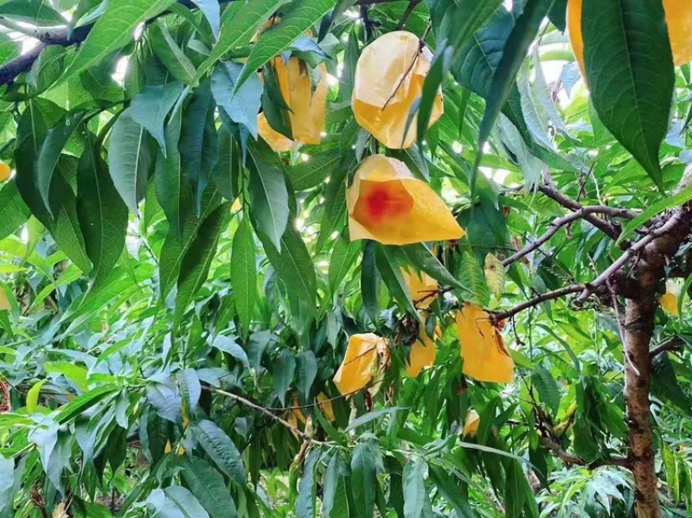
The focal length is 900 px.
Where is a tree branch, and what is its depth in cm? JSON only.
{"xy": [563, 223], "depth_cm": 162.9}
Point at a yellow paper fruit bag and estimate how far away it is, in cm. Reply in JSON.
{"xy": [392, 87], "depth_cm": 112.6}
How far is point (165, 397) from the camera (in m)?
1.652
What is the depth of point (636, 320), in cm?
182.1
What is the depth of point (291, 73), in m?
1.198
